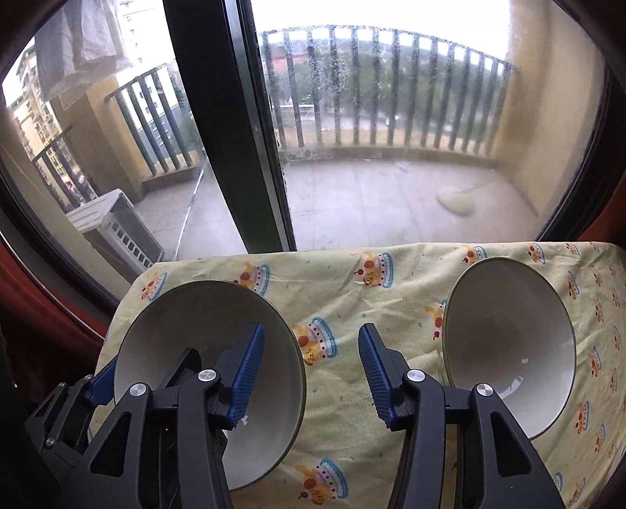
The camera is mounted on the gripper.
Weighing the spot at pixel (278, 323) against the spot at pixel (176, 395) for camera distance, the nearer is the spot at pixel (176, 395).
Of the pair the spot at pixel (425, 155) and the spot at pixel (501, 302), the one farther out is the spot at pixel (425, 155).
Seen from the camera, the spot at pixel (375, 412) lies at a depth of 0.148 metres.
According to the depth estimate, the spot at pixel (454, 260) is 0.213 metres from the camera.
